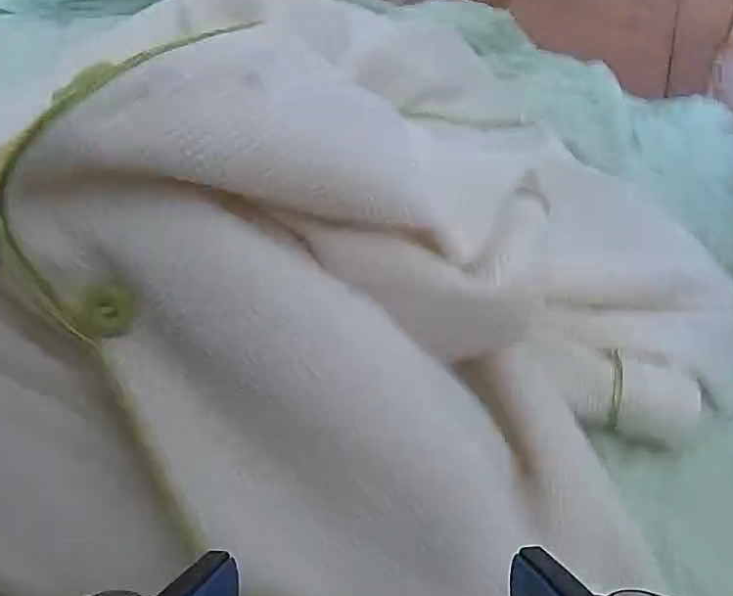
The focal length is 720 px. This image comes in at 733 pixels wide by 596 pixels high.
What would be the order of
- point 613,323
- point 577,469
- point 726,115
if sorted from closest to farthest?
point 577,469, point 613,323, point 726,115

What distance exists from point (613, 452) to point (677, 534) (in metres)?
0.046

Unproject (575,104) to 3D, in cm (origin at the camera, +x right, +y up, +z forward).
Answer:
(14.7, 14.1, 49.2)

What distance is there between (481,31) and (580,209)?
0.211 meters

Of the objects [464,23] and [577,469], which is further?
[464,23]

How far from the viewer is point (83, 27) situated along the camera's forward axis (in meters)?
0.521

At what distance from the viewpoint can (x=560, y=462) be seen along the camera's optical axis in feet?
0.811

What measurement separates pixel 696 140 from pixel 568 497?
0.338 m

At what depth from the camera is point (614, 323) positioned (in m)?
0.335

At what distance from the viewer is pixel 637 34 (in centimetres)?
75.0

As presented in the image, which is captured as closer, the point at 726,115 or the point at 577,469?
the point at 577,469

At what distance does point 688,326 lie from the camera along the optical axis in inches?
13.26

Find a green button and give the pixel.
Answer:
(105, 310)

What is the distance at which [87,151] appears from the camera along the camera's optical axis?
0.193 m

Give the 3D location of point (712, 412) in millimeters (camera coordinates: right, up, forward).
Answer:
(162, -50, 311)

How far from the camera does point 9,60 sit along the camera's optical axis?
47.3 centimetres

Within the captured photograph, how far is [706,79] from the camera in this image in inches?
26.93

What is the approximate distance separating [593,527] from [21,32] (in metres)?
0.538
